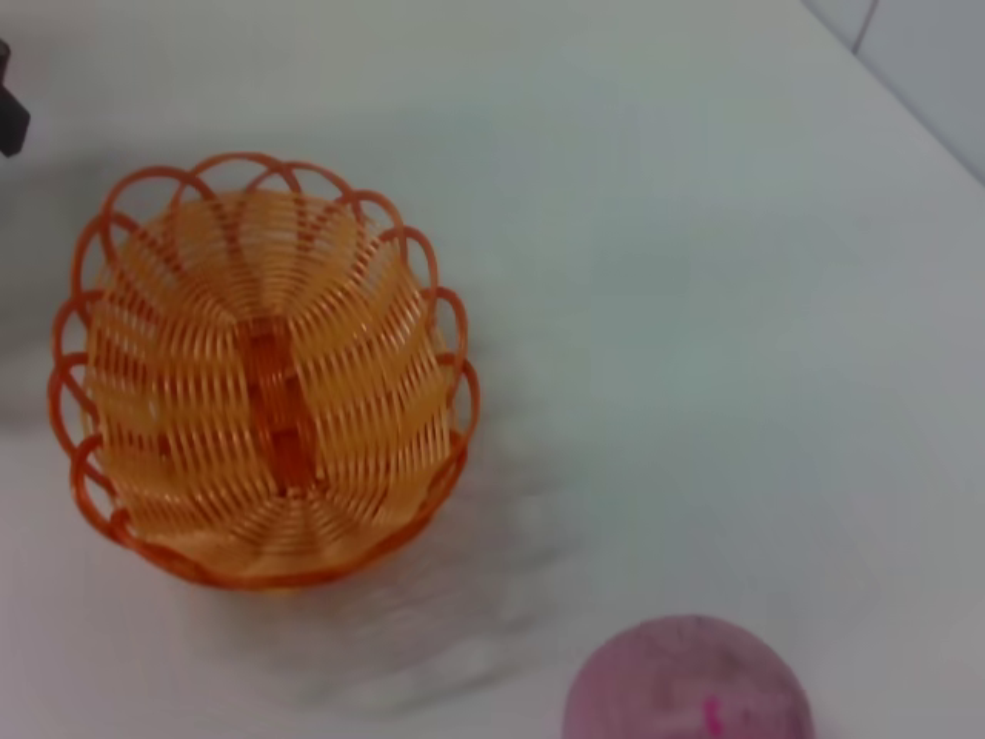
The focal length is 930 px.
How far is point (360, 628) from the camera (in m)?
0.283
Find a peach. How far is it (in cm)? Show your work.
Pixel: (688, 684)
Opposite edges: (576, 676), (794, 676)
Apparent span = 794 − 576 = 218 px
True span ≈ 5.8 cm
Depth = focal length × true span / apparent span = 930 × 5.8 / 218 = 24.7 cm
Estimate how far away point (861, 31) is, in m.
0.488
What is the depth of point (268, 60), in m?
0.454
